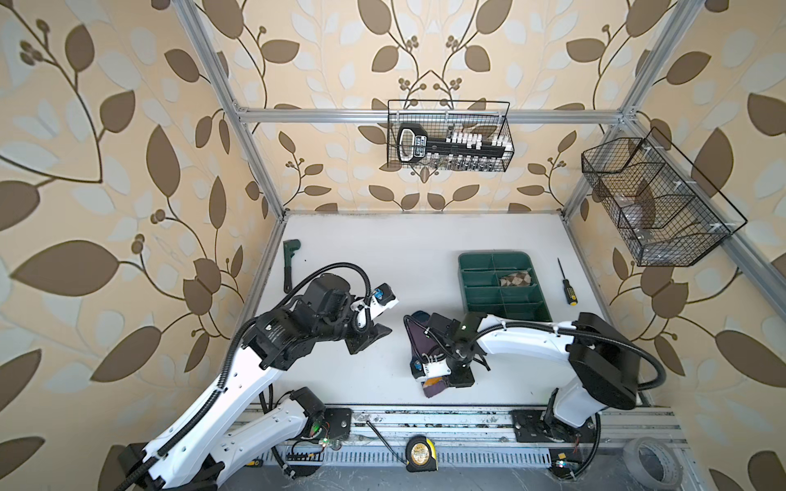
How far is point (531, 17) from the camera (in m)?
0.757
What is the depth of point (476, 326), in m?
0.610
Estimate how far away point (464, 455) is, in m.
0.714
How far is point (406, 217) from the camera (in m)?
1.219
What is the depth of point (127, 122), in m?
0.598
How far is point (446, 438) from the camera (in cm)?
74.0
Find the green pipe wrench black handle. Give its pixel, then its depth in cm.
(289, 245), 110.1 cm
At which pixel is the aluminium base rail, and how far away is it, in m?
(382, 436), 0.735 m
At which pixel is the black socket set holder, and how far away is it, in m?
(457, 151), 0.846 m
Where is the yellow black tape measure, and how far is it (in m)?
(421, 451), 0.689 m
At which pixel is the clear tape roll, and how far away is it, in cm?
(654, 464), 70.1 cm
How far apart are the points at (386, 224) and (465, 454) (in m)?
0.791
